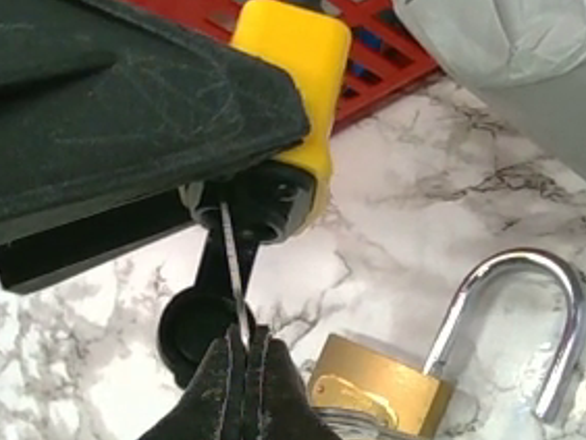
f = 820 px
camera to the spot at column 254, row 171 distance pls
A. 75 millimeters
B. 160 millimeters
B. 160 millimeters
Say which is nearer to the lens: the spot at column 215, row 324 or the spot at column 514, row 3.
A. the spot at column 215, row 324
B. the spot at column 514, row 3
A. the spot at column 215, row 324
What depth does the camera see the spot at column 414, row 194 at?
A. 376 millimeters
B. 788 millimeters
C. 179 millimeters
A. 376 millimeters
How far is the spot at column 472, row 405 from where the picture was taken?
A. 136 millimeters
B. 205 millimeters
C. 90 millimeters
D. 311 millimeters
D. 311 millimeters
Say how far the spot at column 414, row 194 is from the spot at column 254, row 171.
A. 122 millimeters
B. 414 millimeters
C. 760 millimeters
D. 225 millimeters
D. 225 millimeters
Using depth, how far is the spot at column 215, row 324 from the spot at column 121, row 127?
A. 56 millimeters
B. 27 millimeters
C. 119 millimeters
A. 56 millimeters
